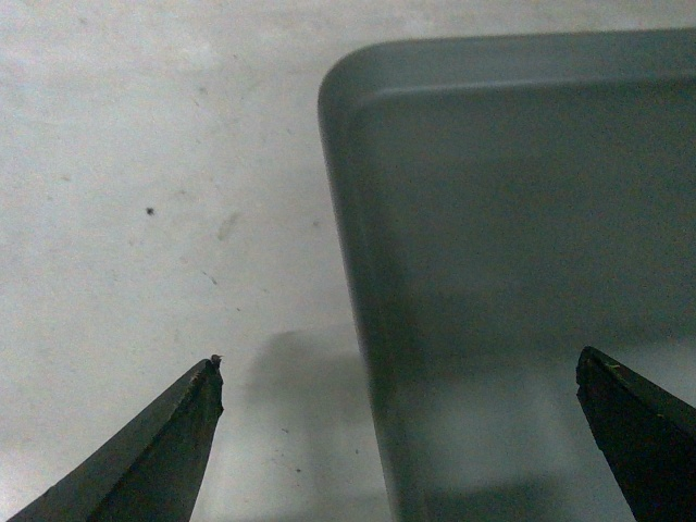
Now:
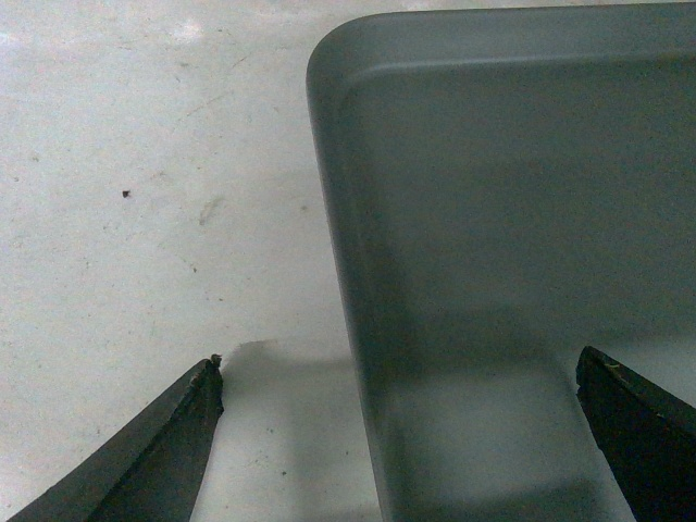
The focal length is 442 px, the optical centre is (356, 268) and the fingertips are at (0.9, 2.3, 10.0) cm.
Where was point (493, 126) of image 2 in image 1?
[490, 143]
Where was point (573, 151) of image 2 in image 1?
[566, 166]
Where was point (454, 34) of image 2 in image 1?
[456, 60]
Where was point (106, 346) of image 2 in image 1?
[133, 352]
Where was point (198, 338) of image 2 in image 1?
[217, 345]
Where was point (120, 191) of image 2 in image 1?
[144, 209]
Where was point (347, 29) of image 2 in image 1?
[356, 57]
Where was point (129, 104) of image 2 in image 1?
[152, 127]
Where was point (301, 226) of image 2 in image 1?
[313, 241]
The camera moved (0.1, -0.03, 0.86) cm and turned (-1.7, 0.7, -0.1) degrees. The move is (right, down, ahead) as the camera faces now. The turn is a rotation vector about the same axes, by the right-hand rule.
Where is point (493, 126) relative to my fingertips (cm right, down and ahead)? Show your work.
Match in image 1: (490, 143)
Lens distortion: small
With the camera's turn undone = (490, 143) rotated by (1.7, -0.7, 0.1) degrees = (486, 129)
Disparity in x = 486 − 493 = -7 px, too small to triangulate
Estimated depth ≈ 15.5 cm
Right of the camera = (x − centre x) × depth / focal length = (493 − 356) × 15.5 / 442 = 4.8 cm
Down from the camera = (y − centre y) × depth / focal length = (126 − 268) × 15.5 / 442 = -5.0 cm
Offset = (right, down, depth) − fingertips = (4.8, -5.0, 15.5) − (0.9, 2.3, 10.0) = (3.9, -7.3, 5.5) cm
Between the fingers? no
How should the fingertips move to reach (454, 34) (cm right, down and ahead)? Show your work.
Match in image 1: (456, 60)
Lens distortion: small
With the camera's turn undone = (456, 60) rotated by (1.7, -0.7, 0.1) degrees = (452, 45)
Disparity in y = 45 − 34 = 11 px
Pixels from centre = 45 − 268 = -223 px
Depth = (focal length × move down − pixels from centre × move ahead) / disparity = (442 × (-0.03) − (-223) × 0.86) / 11 = (-13.26 − (-191.78)) / 11 = 178.52 / 11 = 16.2 cm
Right of the camera = (x − centre x) × depth / focal length = (454 − 356) × 16.2 / 442 = 3.6 cm
Down from the camera = (y − centre y) × depth / focal length = (34 − 268) × 16.2 / 442 = -8.6 cm
Offset = (right, down, depth) − fingertips = (3.6, -8.6, 16.2) − (0.9, 2.3, 10.0) = (2.7, -10.9, 6.2) cm
Between the fingers? no
